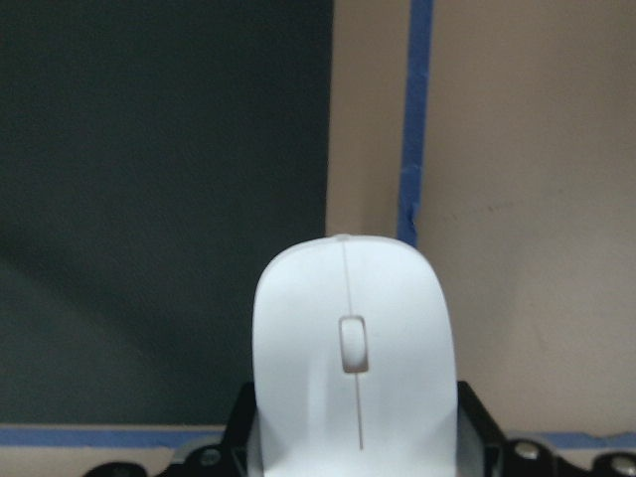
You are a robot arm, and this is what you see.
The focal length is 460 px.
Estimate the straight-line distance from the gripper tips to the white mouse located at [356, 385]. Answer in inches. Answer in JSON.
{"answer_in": 1.3}
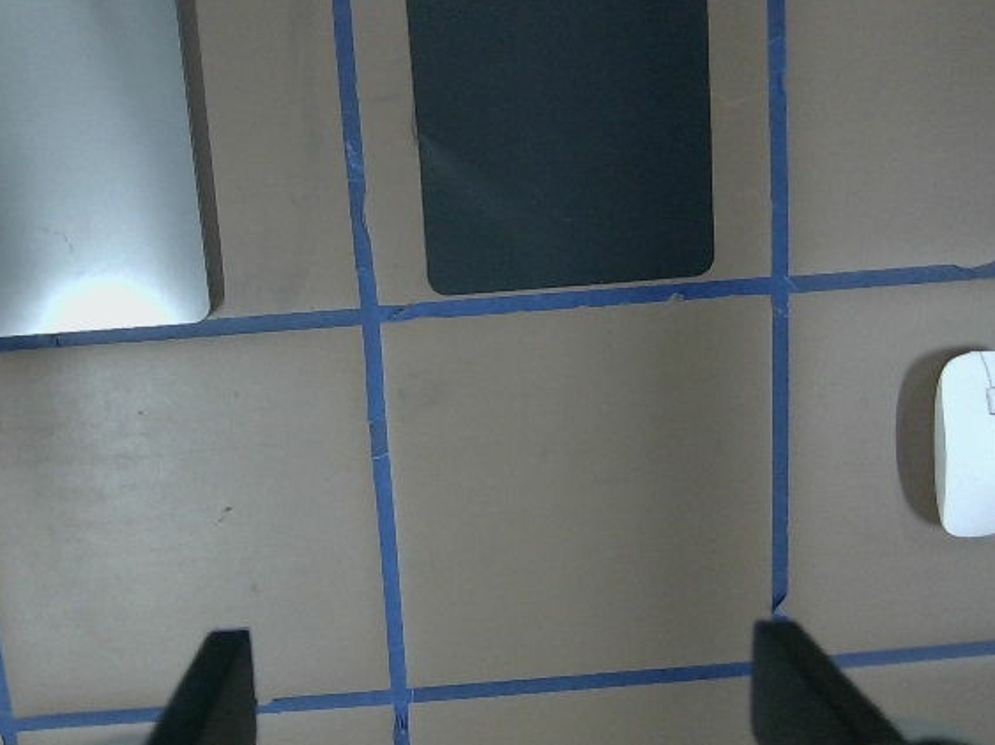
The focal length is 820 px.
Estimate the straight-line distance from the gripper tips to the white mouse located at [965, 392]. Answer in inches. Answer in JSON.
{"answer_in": 16.6}
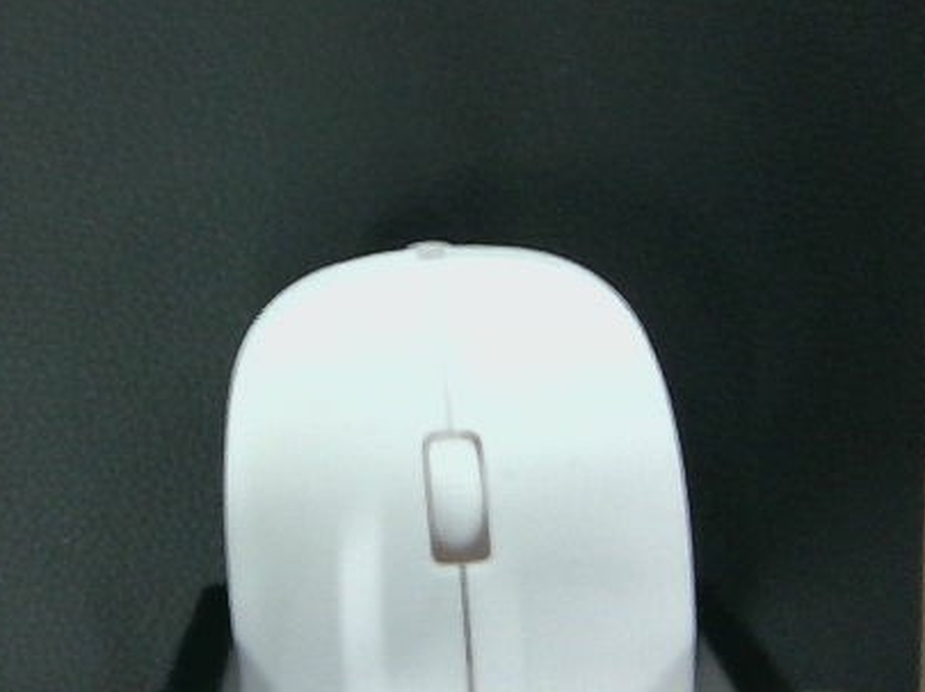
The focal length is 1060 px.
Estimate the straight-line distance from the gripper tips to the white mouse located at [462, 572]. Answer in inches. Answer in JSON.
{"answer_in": 1.3}
